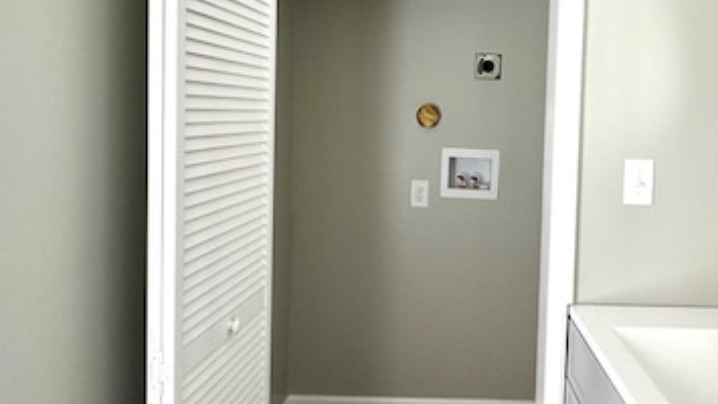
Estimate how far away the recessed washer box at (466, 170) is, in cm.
305.7
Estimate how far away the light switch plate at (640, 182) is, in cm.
184.1
